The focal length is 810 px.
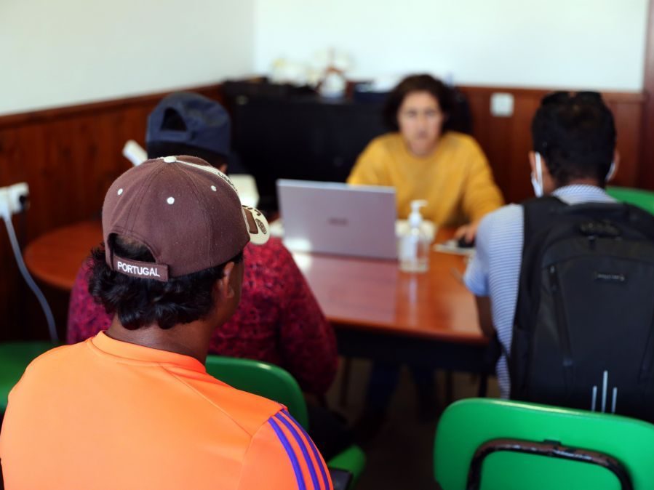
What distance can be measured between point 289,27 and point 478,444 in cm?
364

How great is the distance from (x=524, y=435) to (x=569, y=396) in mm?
209

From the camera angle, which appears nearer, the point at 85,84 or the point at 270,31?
the point at 85,84

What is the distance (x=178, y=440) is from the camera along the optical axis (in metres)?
0.96

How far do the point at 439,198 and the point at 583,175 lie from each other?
1459mm

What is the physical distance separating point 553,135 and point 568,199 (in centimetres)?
17

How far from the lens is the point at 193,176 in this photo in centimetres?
108

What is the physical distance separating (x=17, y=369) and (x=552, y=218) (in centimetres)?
167

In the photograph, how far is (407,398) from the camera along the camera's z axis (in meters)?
3.24

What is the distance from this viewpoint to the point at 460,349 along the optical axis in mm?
2223

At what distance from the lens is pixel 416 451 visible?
112 inches

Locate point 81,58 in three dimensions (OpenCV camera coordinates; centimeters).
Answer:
(-99, -75, 326)

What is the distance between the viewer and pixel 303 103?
4.41m

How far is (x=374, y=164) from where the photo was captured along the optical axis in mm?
3359

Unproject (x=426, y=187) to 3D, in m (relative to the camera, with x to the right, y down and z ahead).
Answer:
(0.41, -0.24, 3.31)

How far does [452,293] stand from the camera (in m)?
2.28

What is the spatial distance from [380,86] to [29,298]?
2147 mm

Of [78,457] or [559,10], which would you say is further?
[559,10]

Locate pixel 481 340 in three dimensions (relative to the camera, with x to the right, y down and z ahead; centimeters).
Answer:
(38, 23, 200)

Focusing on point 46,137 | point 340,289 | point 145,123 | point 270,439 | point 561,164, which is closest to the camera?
point 270,439

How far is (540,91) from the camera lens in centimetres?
429

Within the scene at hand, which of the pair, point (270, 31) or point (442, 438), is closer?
point (442, 438)

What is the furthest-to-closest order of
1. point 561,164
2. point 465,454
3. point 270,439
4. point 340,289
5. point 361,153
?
point 361,153, point 340,289, point 561,164, point 465,454, point 270,439
